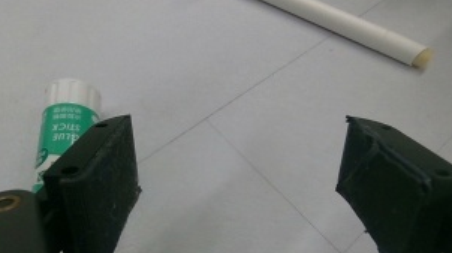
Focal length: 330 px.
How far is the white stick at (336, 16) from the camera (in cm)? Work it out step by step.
Physical size ≈ 1.3 cm
Endpoints: (331, 30), (340, 9)
Size in the image = sqrt((340 - 331)^2 + (30 - 9)^2) = 23 px
Distance = focal length * physical size / size in the image = 330 * 1.3 / 23 = 18.7 cm
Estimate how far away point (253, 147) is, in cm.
16.2
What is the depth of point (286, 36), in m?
0.201
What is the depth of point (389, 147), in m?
0.080
